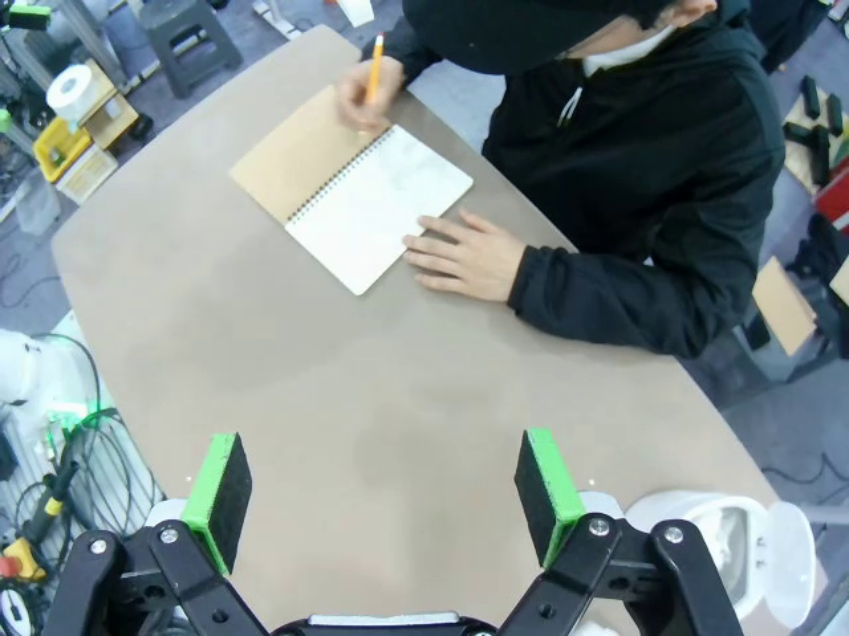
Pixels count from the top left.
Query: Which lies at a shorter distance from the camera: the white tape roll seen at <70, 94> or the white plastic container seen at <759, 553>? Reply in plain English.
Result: Out of the white tape roll seen at <70, 94> and the white plastic container seen at <759, 553>, closest to the camera is the white plastic container.
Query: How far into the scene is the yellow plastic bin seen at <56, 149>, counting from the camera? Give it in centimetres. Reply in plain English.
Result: The camera depth at the yellow plastic bin seen at <56, 149> is 156.8 cm.
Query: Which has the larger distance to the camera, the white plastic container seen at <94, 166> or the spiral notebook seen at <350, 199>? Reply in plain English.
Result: Of the white plastic container seen at <94, 166> and the spiral notebook seen at <350, 199>, the more distant from the viewpoint is the white plastic container.
